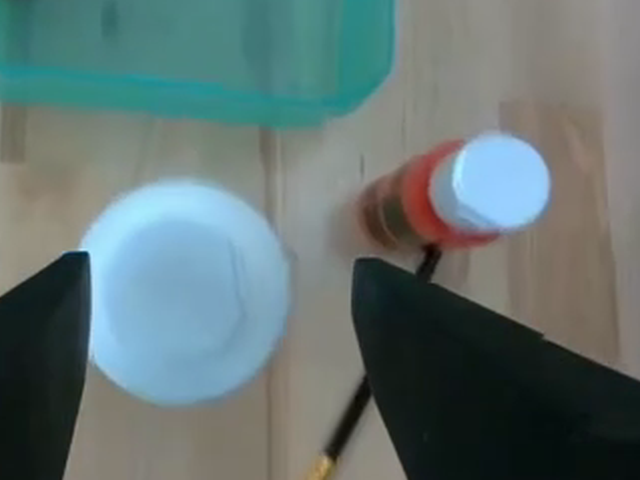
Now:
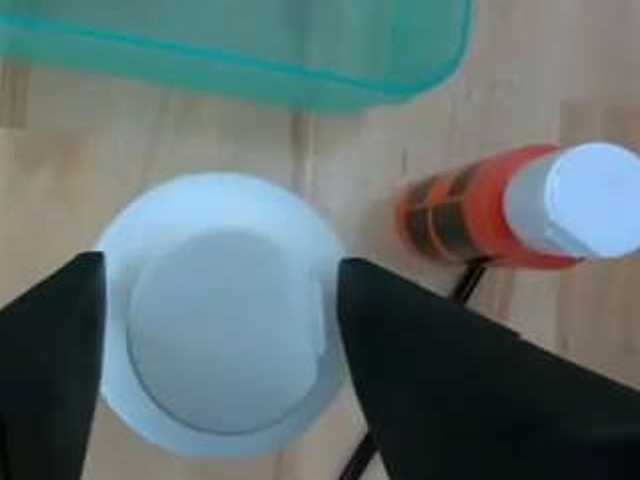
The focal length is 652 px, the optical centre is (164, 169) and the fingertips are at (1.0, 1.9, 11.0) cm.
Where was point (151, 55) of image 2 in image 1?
[129, 91]
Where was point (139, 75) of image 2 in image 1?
[122, 109]
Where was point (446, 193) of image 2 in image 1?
[390, 189]
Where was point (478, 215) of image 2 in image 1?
[412, 205]
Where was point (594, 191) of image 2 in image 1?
[494, 175]
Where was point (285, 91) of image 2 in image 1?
[250, 113]
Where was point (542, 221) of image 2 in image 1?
[455, 204]
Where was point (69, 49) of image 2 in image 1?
[58, 91]
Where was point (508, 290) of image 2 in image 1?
[464, 270]
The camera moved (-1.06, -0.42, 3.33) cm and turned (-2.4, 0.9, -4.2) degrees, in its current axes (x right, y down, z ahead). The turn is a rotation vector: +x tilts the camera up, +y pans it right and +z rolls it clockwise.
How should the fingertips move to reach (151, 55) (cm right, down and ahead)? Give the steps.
In image 1: (129, 91)
Lens distortion: small
Corrected for the turn = (129, 91) rotated by (2.4, -0.9, 4.2) degrees = (125, 60)
Shift in x = 125 - 151 = -26 px
Pixels from centre = 125 - 164 = -39 px
Depth = (focal length · move right - pixels from centre · move ahead) / shift = (652 · (-1.06) - (-39) · 3.33) / (-26) = (-691.12 - (-129.87)) / (-26) = -561.25 / (-26) = 21.6 cm
Right of the camera = (x - centre x) · depth / focal length = (151 - 164) · 21.6 / 652 = -0.4 cm
Down from the camera = (y - centre y) · depth / focal length = (55 - 169) · 21.6 / 652 = -3.8 cm
Offset = (right, down, depth) - fingertips = (-0.4, -3.8, 21.6) - (1.0, 1.9, 11.0) = (-1.4, -5.7, 10.6) cm
Would the fingertips close on that exact spot? no
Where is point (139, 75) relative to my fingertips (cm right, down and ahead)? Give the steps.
In image 1: (122, 109)
Lens distortion: small
Corrected for the turn = (122, 109) rotated by (2.4, -0.9, 4.2) degrees = (117, 78)
Shift in x = 117 - 139 = -22 px
Pixels from centre = 117 - 164 = -47 px
Depth = (focal length · move right - pixels from centre · move ahead) / shift = (652 · (-1.06) - (-47) · 3.33) / (-22) = (-691.12 - (-156.51)) / (-22) = -534.61 / (-22) = 24.3 cm
Right of the camera = (x - centre x) · depth / focal length = (139 - 164) · 24.3 / 652 = -0.9 cm
Down from the camera = (y - centre y) · depth / focal length = (75 - 169) · 24.3 / 652 = -3.5 cm
Offset = (right, down, depth) - fingertips = (-0.9, -3.5, 24.3) - (1.0, 1.9, 11.0) = (-1.9, -5.4, 13.3) cm
Would the fingertips close on that exact spot? no
